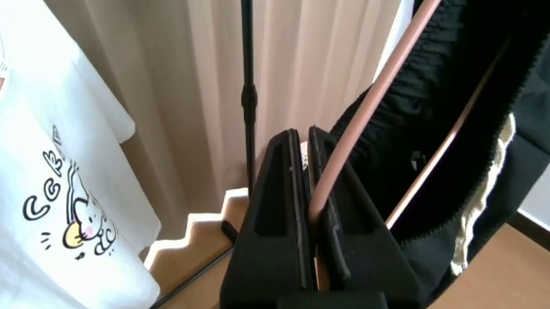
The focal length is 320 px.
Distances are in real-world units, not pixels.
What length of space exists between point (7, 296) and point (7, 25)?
32.8 centimetres

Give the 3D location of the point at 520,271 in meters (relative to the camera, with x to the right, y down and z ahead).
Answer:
(1.001, 0.479, 1.266)

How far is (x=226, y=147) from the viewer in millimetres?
1257

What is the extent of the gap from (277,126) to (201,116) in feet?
1.44

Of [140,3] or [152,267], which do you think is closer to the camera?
[140,3]

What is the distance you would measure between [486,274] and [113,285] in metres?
1.35

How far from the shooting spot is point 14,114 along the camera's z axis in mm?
389

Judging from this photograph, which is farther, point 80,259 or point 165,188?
point 165,188

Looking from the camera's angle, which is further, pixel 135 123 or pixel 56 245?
pixel 135 123

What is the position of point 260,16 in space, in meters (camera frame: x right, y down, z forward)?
(-0.039, -0.390, 0.889)

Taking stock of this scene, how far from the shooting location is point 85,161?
606 millimetres

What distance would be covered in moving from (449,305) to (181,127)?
1.17 metres

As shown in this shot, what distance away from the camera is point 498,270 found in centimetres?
127.0

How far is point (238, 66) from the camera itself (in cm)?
98.6

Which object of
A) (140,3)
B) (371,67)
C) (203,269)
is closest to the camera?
(140,3)

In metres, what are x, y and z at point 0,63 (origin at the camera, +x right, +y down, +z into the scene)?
(-0.308, -0.102, 0.357)

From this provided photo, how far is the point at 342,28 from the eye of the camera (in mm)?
1191

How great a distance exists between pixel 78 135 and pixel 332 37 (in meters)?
0.93

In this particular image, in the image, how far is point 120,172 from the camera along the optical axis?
0.73 m

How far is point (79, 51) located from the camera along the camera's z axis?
1.816 feet

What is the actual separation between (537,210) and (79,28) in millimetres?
1666

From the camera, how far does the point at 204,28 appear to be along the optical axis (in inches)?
32.55

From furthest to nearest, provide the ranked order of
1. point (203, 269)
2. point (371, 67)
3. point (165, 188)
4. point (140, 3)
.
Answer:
1. point (371, 67)
2. point (203, 269)
3. point (165, 188)
4. point (140, 3)
